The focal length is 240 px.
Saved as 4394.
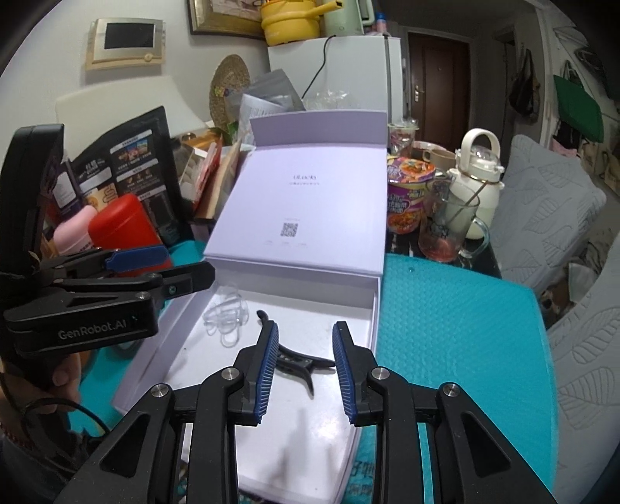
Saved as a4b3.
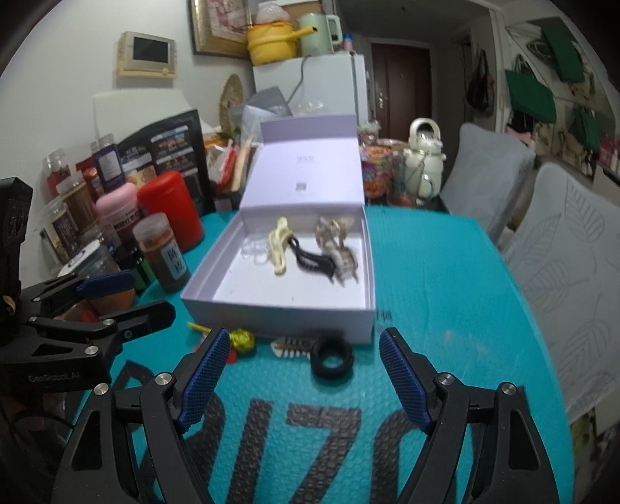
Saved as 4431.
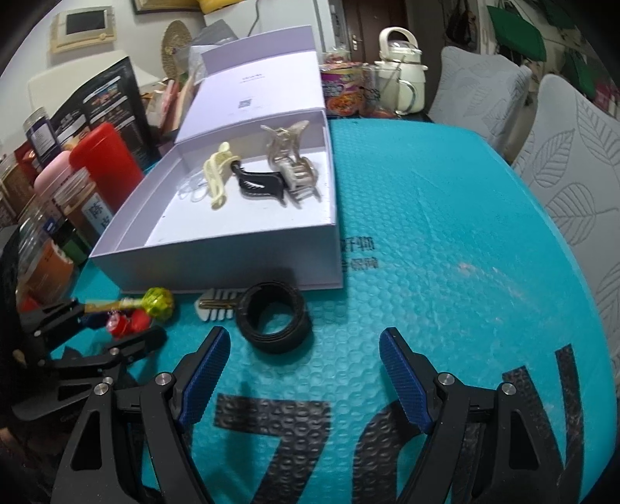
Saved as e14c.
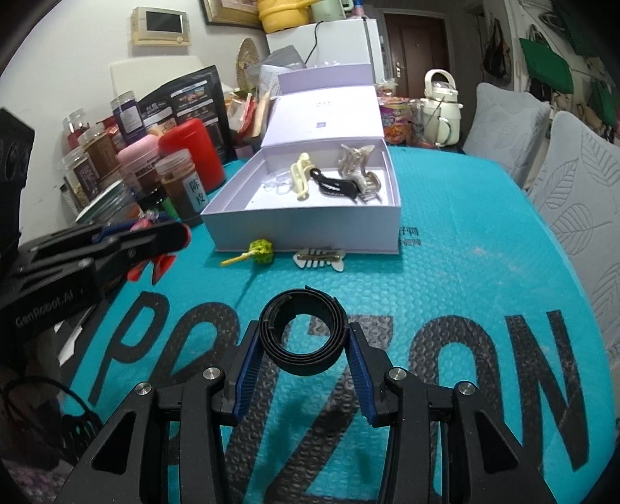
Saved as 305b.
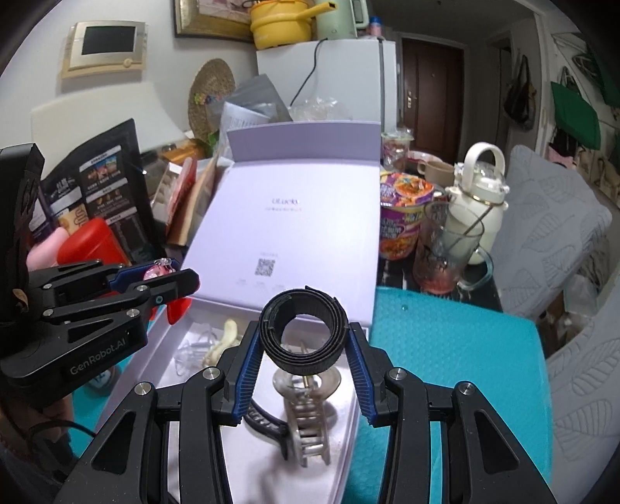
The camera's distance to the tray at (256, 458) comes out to 16cm.
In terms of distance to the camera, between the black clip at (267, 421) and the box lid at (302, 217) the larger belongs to the box lid.
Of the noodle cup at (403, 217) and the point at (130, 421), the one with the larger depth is the noodle cup at (403, 217).
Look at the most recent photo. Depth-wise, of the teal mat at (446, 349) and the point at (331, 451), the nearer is the point at (331, 451).
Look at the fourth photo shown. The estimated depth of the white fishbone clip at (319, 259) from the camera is 25cm.
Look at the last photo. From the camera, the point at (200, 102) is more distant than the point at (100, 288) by 30cm.
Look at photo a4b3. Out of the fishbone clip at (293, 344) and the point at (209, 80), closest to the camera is the fishbone clip at (293, 344).
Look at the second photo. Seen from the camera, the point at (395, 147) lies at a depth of 72cm.
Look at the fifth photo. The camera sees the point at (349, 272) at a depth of 22cm.
